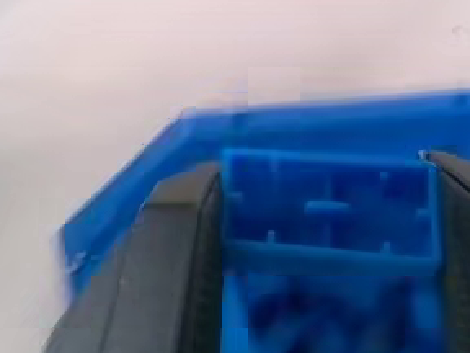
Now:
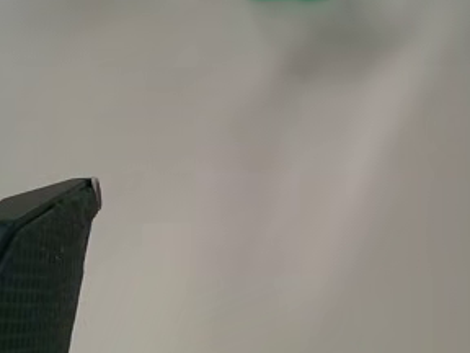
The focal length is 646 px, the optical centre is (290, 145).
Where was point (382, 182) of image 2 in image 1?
out of view
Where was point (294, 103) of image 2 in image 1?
out of view
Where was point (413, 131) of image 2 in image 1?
out of view
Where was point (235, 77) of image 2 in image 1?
out of view
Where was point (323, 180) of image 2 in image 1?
out of view
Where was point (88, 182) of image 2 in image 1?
on the gripper
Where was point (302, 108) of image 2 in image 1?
out of view
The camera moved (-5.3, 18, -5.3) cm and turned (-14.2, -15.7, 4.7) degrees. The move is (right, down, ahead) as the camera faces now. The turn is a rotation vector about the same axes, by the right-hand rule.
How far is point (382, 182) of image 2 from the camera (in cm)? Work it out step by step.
Same point in image 1: out of view, so can't triangulate
Estimated depth ≈ 18.9 cm
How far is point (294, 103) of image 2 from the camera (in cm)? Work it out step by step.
Same point in image 1: out of view, so can't triangulate
Estimated depth ≈ 21.0 cm
